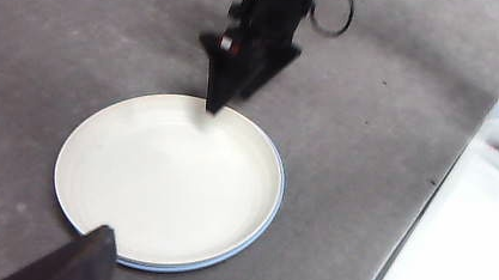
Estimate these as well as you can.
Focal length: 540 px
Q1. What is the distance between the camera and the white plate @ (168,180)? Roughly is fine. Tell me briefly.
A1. I'd estimate 54 centimeters.

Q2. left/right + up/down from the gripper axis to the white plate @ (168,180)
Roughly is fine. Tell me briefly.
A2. You'd move 15 centimeters to the left and 19 centimeters down.

